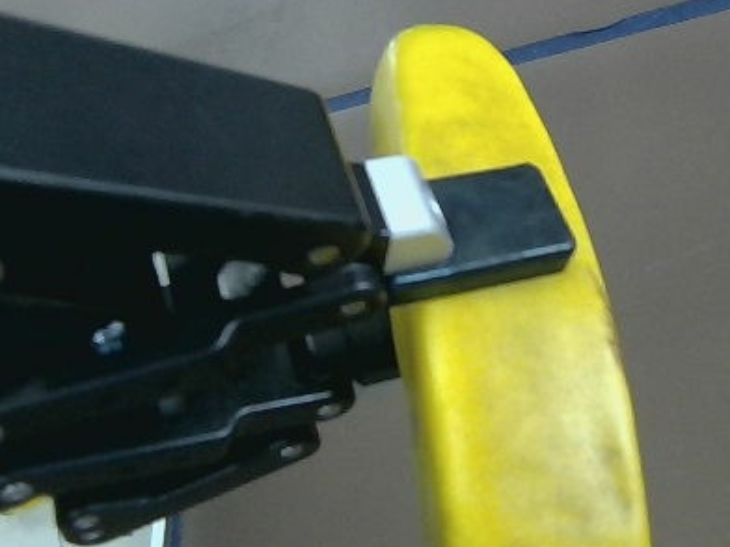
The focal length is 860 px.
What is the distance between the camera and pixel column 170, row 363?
13.1 centimetres.
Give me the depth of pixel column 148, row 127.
10.9 centimetres.
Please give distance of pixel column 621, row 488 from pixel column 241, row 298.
6.4 centimetres.
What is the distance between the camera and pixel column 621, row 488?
13.1 centimetres.
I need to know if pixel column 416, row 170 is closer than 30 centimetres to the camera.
Yes.
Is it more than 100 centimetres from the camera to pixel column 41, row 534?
No.
